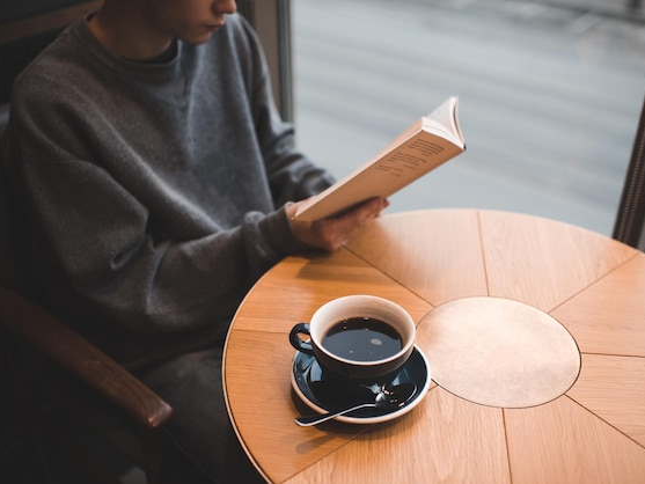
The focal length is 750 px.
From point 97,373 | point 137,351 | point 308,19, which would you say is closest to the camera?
point 97,373

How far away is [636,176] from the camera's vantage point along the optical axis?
5.76 feet

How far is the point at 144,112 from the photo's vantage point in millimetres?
1464

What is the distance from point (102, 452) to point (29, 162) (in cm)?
95

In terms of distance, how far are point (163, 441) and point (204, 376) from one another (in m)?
0.14

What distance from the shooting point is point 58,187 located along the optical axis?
51.8 inches

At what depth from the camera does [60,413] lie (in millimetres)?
1602

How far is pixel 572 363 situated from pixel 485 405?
170 mm

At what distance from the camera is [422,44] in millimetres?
4161

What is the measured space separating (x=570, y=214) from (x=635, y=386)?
1.88m

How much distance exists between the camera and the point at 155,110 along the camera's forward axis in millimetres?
1476

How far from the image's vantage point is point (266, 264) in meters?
1.39

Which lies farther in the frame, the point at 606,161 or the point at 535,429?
the point at 606,161

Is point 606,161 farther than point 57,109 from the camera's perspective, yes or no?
Yes

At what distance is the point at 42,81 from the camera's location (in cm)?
132

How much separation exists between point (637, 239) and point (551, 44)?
8.32 ft

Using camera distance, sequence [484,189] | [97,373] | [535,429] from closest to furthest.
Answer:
[535,429]
[97,373]
[484,189]

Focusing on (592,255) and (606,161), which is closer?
(592,255)

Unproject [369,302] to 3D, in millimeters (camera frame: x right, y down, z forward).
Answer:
(69, 88, 1088)

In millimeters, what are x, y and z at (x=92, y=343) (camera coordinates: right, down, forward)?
(-422, 186, 1376)

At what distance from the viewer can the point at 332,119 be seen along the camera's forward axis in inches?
138

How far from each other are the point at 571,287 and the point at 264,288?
519 millimetres

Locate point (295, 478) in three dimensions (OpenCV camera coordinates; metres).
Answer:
(-0.03, 0.30, 0.94)
